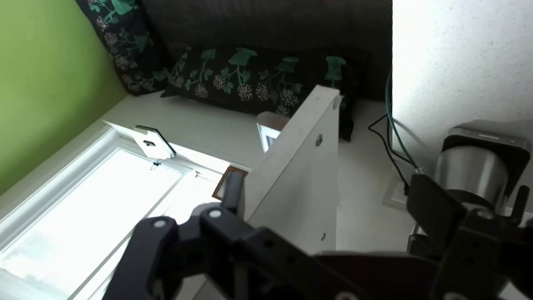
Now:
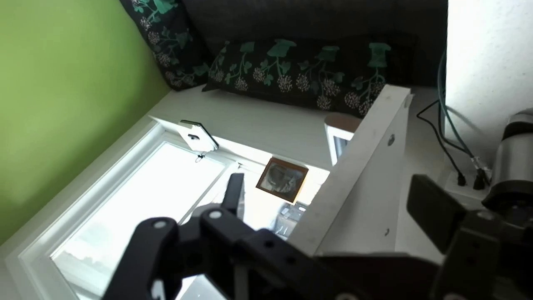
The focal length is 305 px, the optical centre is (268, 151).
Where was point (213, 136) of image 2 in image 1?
[170, 143]
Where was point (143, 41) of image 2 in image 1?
[98, 42]
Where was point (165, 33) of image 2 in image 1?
[123, 35]
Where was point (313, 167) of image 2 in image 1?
hidden
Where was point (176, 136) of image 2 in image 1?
[131, 142]
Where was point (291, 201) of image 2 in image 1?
hidden
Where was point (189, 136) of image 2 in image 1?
[144, 142]
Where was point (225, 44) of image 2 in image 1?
[186, 50]
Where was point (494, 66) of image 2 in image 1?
[433, 82]
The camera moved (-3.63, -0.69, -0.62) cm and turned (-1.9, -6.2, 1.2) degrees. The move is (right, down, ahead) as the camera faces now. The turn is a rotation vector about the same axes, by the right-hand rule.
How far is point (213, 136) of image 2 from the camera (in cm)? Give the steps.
Same point in image 1: (170, 143)
Lens distortion: small
With the camera's turn undone = (170, 143) rotated by (1.9, 6.2, -1.2) degrees = (205, 135)
Shift in x = 205 - 213 = -8 px, too small to triangulate
Depth ≈ 151.0 cm
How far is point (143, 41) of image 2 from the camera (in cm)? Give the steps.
Same point in image 1: (98, 42)
Lens distortion: small
With the camera's turn undone = (98, 42) rotated by (1.9, 6.2, -1.2) degrees = (135, 40)
Shift in x = 135 - 143 = -8 px, too small to triangulate
Depth ≈ 176.1 cm
